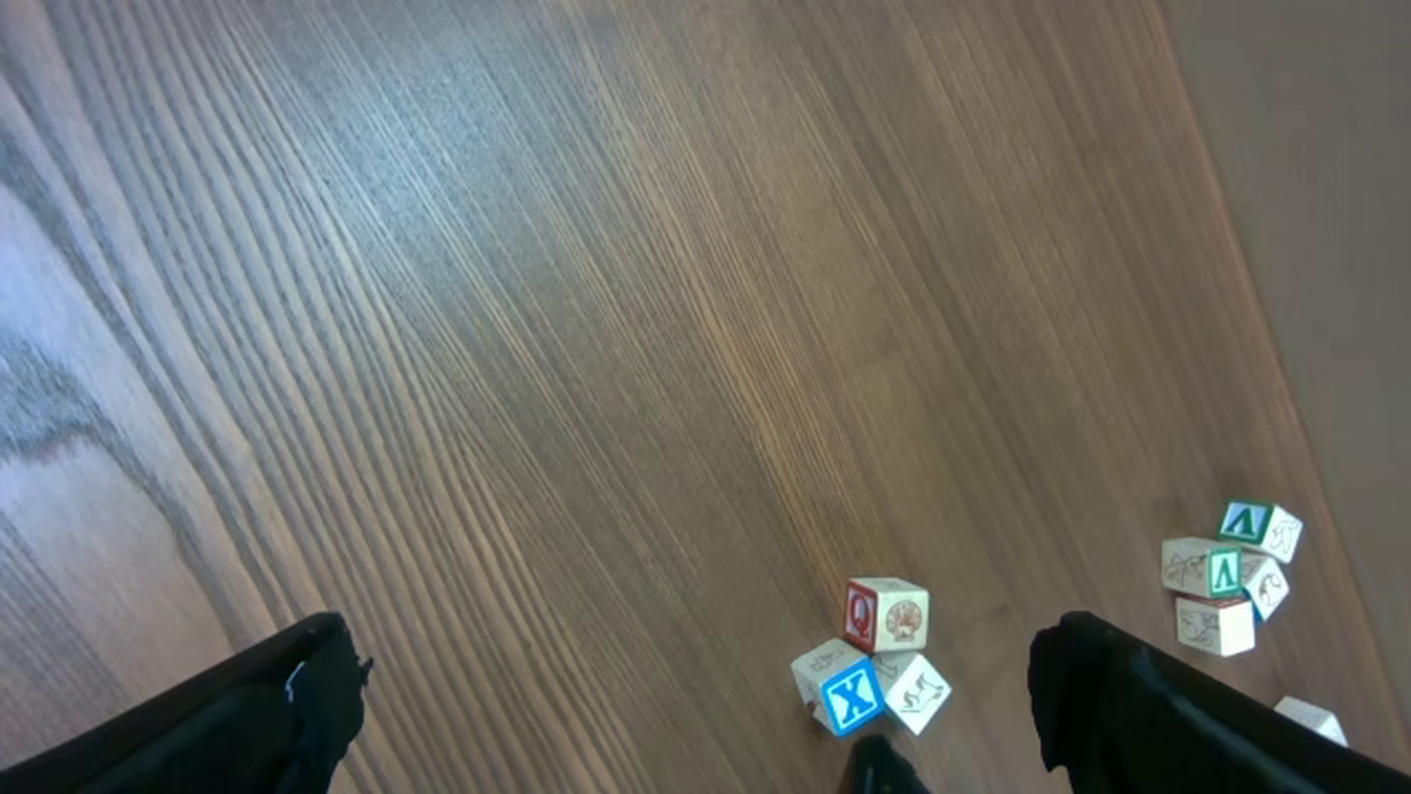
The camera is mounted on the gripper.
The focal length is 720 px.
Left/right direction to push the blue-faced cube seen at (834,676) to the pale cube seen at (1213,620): right.
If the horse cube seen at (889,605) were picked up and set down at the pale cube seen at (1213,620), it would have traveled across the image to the right.
